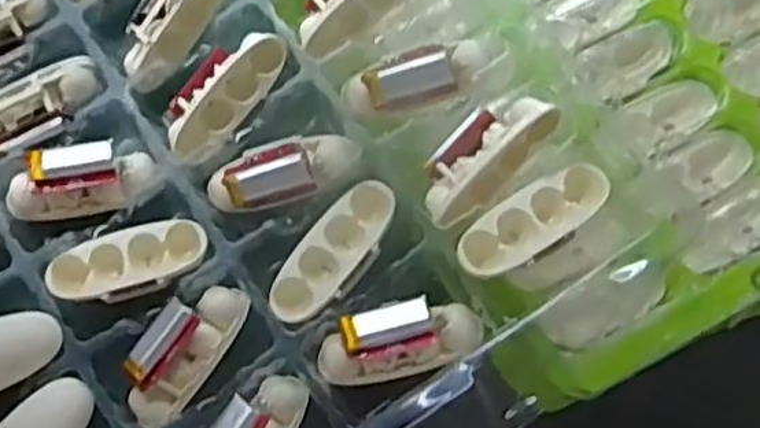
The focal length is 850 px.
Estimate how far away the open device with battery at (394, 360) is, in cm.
33.2
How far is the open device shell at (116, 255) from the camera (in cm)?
34.7
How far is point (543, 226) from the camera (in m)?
0.323
